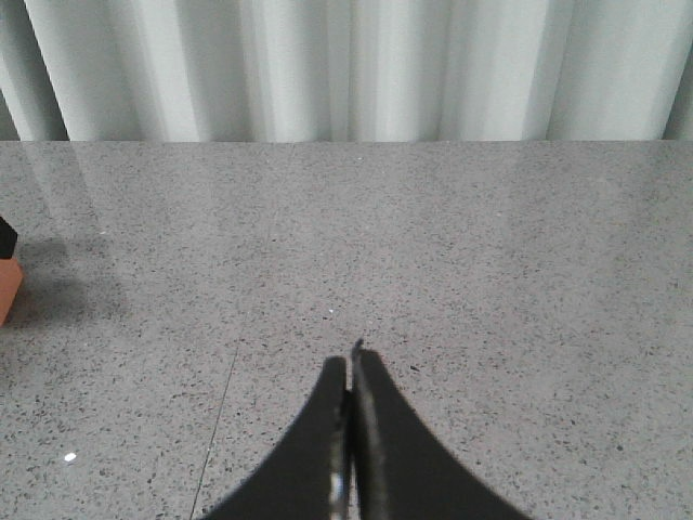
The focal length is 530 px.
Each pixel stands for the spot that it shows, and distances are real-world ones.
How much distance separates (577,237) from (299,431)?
0.457 m

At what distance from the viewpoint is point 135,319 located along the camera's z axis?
1.324 feet

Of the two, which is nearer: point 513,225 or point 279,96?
point 513,225

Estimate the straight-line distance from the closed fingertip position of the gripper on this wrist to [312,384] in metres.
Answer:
0.241

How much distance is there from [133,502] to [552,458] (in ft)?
0.762

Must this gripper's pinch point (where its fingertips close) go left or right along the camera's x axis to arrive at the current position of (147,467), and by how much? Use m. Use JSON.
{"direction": "left", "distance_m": 0.113}

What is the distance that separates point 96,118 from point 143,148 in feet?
0.244

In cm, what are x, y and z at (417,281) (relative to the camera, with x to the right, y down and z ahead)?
(6.1, 2.7, 43.5)

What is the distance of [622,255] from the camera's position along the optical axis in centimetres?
46.0

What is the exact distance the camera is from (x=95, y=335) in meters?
0.390

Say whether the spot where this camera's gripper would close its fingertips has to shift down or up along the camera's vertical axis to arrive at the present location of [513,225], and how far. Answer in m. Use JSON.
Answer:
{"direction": "up", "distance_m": 0.052}

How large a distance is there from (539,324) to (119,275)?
33.7 centimetres

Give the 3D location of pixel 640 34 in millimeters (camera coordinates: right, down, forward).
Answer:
(324, -232, 586)

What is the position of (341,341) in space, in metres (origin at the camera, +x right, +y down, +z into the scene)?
(-0.001, 0.067, 0.380)

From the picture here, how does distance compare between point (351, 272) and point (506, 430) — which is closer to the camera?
point (506, 430)

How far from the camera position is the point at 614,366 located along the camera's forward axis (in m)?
0.359

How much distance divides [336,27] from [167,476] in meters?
0.491

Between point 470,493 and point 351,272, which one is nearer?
point 470,493

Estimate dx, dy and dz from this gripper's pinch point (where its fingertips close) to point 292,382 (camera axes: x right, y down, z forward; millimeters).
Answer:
(-36, 57, 234)

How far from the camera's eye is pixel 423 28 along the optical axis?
0.592m

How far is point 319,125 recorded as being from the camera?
663 millimetres

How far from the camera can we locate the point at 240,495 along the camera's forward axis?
67 mm

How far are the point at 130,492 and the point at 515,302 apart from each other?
29.1 cm

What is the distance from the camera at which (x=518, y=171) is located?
23.09 inches

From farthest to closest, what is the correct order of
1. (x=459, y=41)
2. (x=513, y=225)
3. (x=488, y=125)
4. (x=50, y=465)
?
(x=488, y=125)
(x=459, y=41)
(x=513, y=225)
(x=50, y=465)

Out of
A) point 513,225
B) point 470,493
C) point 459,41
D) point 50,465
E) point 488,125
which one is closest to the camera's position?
point 470,493

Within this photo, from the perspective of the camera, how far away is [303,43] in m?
0.601
